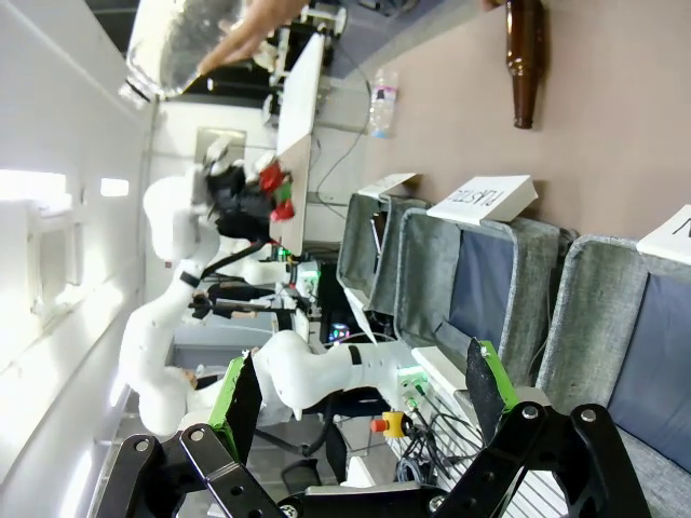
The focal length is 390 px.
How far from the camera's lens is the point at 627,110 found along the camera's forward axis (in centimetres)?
32.2

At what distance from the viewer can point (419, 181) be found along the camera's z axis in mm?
784

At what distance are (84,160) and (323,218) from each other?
2.215m

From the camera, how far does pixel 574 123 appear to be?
40.0 centimetres

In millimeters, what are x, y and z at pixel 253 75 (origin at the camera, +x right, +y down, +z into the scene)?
(-1356, -2801, 5197)

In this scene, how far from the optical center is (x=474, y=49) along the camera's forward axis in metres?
0.586

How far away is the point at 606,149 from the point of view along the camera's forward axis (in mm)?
358

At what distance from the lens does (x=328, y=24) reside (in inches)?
147.38

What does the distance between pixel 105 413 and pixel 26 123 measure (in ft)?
9.869

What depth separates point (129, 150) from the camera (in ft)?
13.246

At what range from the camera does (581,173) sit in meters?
0.398

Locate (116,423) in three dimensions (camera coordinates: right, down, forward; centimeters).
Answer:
(-252.5, 173.0, 357.3)

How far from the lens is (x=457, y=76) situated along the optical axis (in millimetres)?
643

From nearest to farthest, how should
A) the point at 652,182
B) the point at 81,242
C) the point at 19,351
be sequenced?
the point at 652,182
the point at 19,351
the point at 81,242

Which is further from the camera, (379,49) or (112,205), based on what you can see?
(112,205)

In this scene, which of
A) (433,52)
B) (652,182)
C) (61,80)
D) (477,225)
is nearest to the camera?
(652,182)

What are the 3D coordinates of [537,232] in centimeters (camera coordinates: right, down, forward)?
(21.0, -3.7, 39.7)

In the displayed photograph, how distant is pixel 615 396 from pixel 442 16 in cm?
254.7

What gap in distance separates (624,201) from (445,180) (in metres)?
0.381

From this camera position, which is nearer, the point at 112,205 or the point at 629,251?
the point at 629,251

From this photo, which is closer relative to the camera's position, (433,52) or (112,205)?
(433,52)

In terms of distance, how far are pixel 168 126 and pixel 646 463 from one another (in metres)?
5.985

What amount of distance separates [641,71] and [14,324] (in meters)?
2.869
